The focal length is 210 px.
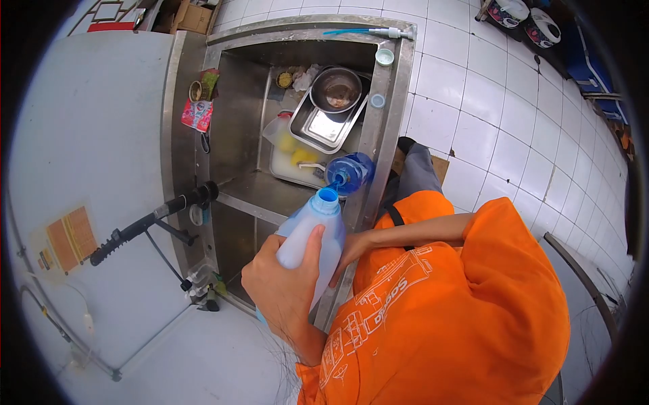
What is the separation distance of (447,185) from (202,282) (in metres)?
1.478

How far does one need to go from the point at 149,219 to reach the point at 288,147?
1.917ft

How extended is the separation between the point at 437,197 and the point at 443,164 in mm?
842

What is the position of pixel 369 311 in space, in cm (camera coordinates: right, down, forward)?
(6.5, 14.8, 26.3)

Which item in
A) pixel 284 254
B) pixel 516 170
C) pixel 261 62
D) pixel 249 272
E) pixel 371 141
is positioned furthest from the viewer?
pixel 516 170

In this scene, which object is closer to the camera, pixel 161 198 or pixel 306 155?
pixel 161 198

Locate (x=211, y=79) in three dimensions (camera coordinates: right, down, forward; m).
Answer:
(-0.373, -0.428, 0.518)

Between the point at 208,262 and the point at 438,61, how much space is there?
170.5cm

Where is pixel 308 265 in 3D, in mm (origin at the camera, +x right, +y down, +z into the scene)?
(-18, 65, 225)

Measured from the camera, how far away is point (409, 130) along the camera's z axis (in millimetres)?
1136

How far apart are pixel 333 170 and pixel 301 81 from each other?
52.9 cm

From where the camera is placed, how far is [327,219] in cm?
32.0

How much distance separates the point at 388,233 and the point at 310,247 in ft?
0.660

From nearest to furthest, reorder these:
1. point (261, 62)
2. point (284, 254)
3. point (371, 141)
point (284, 254), point (371, 141), point (261, 62)

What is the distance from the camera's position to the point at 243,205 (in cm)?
65.1

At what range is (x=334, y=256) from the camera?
336 millimetres

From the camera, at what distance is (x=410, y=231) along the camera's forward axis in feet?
1.191

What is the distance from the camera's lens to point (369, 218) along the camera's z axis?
50.3 cm

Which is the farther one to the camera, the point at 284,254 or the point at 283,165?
the point at 283,165

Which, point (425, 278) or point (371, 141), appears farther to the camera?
point (371, 141)

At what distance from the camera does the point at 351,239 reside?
0.413 m

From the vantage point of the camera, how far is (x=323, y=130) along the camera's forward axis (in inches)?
28.02

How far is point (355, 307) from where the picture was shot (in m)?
0.288
